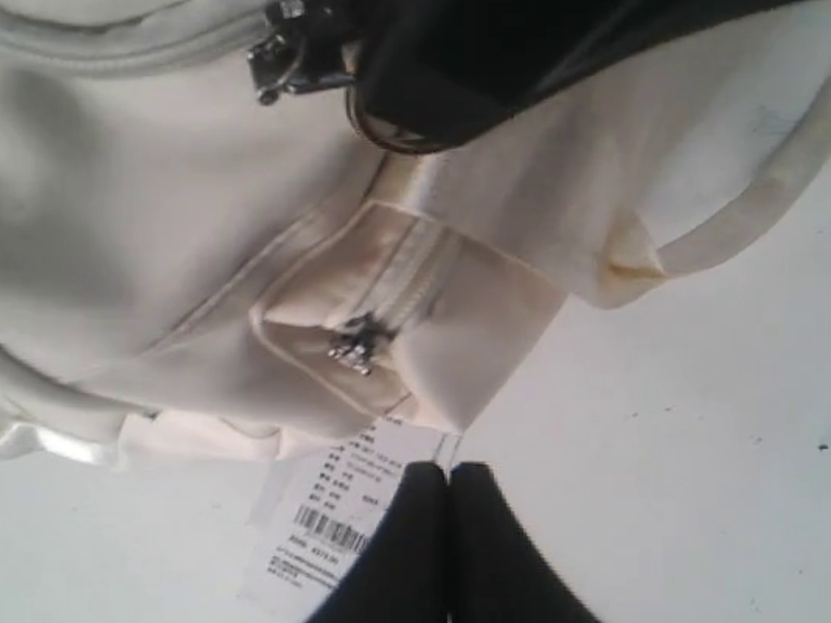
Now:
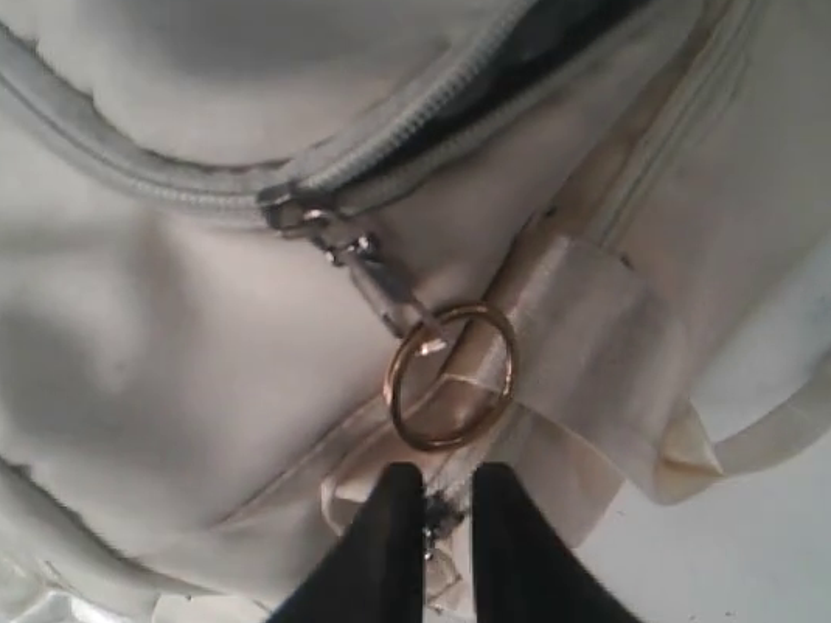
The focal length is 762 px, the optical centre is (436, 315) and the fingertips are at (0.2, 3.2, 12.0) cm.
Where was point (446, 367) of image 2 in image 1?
[370, 193]
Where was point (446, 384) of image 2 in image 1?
[371, 210]
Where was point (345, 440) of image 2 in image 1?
[269, 267]
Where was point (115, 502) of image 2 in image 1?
[38, 333]
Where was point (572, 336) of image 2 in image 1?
[498, 158]
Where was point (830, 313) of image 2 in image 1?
[772, 117]
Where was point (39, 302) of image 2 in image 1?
out of view
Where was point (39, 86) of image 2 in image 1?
out of view
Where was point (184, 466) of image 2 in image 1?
[104, 295]
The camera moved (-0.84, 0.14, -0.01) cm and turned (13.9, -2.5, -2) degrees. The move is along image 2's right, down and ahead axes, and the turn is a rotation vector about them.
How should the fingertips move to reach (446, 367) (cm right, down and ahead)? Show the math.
Same point in image 1: (370, 193)
Lens distortion: small
Corrected for the turn = (370, 193) rotated by (-13.9, 2.5, 2) degrees = (405, 377)
Disparity in x = 405 - 446 = -41 px
Pixels from centre = 405 - 436 = -31 px
Depth = (focal length × move right - pixels from centre × move ahead) / disparity = (762 × (-0.84) - (-31) × (-0.01)) / (-41) = (-640.08 - 0.31) / (-41) = -640.39 / (-41) = 15.6 cm
Right of the camera = (x - centre x) × depth / focal length = (446 - 436) × 15.6 / 762 = 0.2 cm
Down from the camera = (y - centre y) × depth / focal length = (367 - 315) × 15.6 / 762 = 1.1 cm
From the fingertips = (right, down, depth) - fingertips = (0.2, 1.1, 15.6) - (0.2, 3.2, 12.0) = (0.0, -2.1, 3.6) cm
Would closing now pinch that exact spot? no
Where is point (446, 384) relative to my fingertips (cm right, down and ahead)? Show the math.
Same point in image 1: (371, 210)
Lens distortion: small
Corrected for the turn = (371, 210) rotated by (-13.9, 2.5, 2) degrees = (405, 394)
Disparity in x = 405 - 446 = -41 px
Pixels from centre = 405 - 436 = -31 px
Depth = (focal length × move right - pixels from centre × move ahead) / disparity = (762 × (-0.84) - (-31) × (-0.01)) / (-41) = (-640.08 - 0.31) / (-41) = -640.39 / (-41) = 15.6 cm
Right of the camera = (x - centre x) × depth / focal length = (446 - 436) × 15.6 / 762 = 0.2 cm
Down from the camera = (y - centre y) × depth / focal length = (384 - 315) × 15.6 / 762 = 1.4 cm
From the fingertips = (right, down, depth) - fingertips = (0.2, 1.4, 15.6) - (0.2, 3.2, 12.0) = (0.0, -1.8, 3.6) cm
Would closing now pinch that exact spot? no
